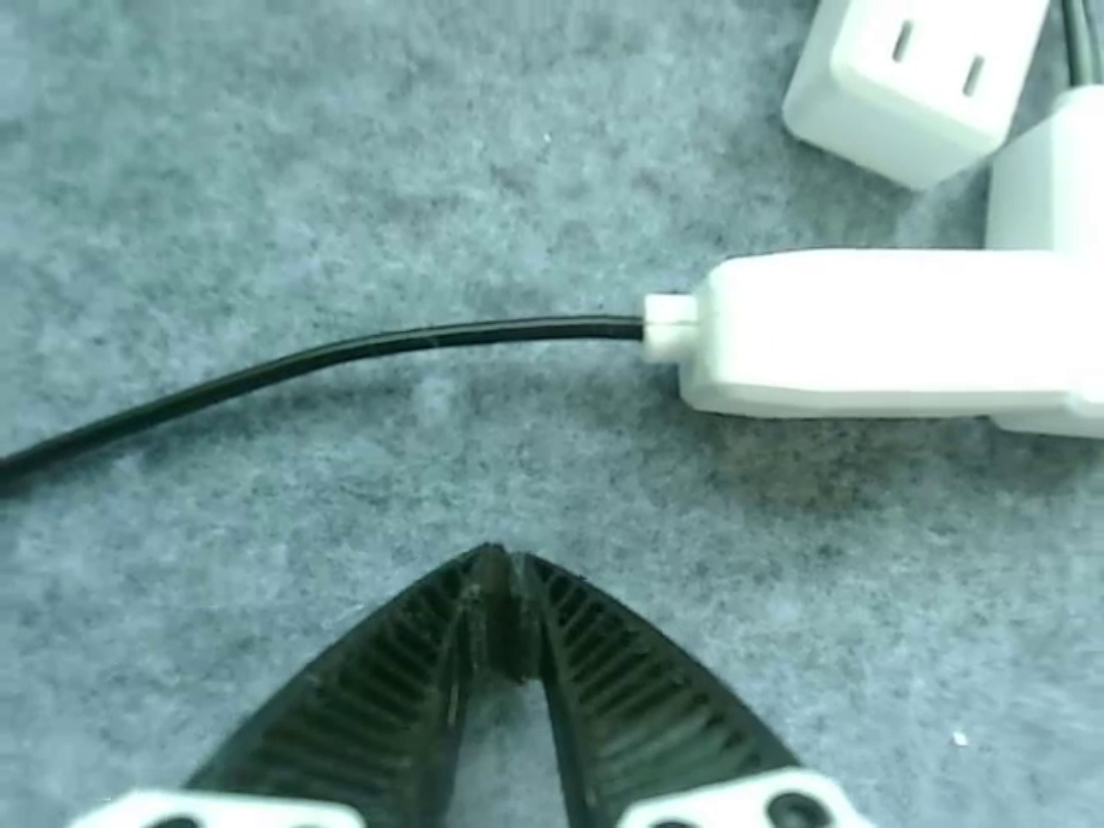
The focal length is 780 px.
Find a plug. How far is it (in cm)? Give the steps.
Pixel: (811, 332)
Opposite edges: (871, 416), (881, 251)
Span in the image = sqrt((881 - 871)^2 + (416 - 251)^2) = 165 px
True span ≈ 2.2 cm
Distance from the camera = focal length * true span / span in the image = 780 * 2.2 / 165 = 10.4 cm
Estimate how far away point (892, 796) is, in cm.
12.6
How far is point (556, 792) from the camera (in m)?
0.121
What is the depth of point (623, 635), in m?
0.100
